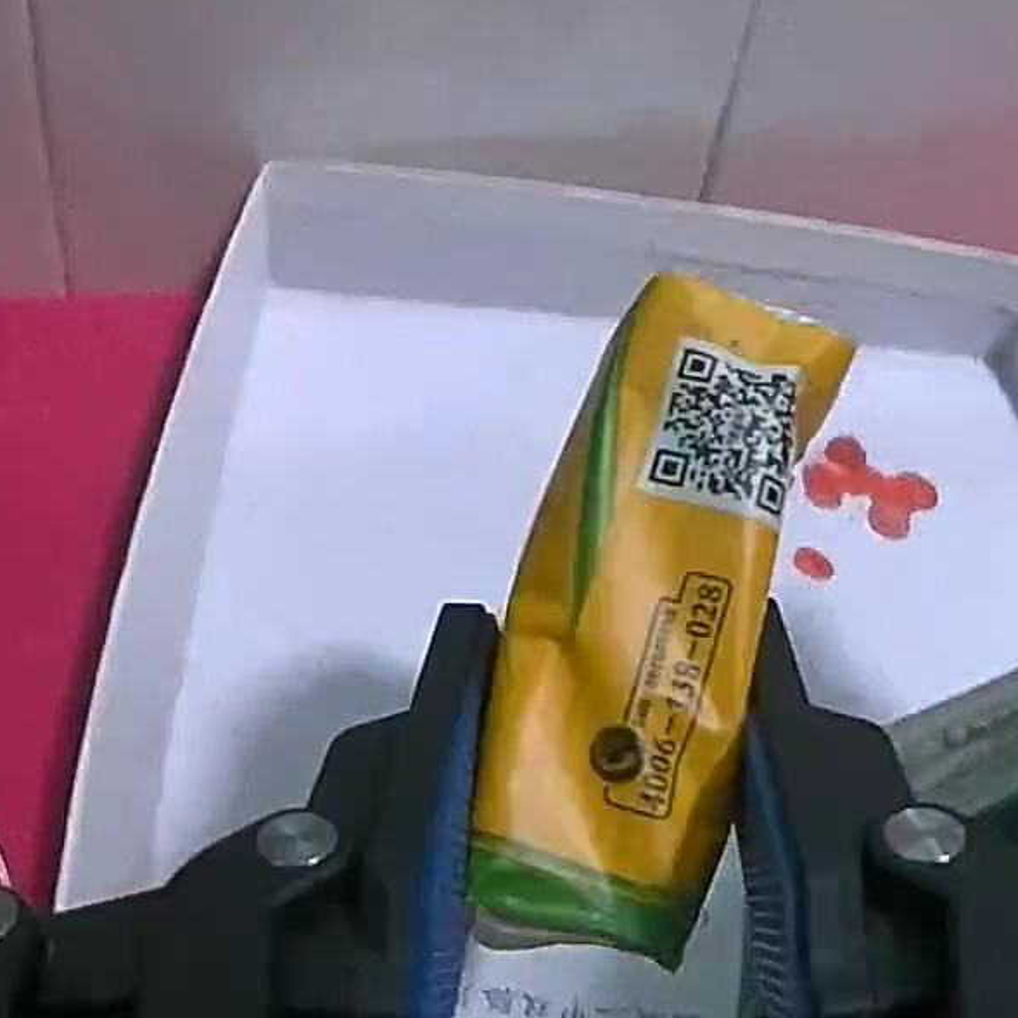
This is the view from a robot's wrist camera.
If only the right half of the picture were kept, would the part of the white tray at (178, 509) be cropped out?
Yes
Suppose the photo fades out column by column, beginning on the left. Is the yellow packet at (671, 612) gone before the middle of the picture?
No
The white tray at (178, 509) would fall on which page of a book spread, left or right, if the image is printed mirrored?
Right
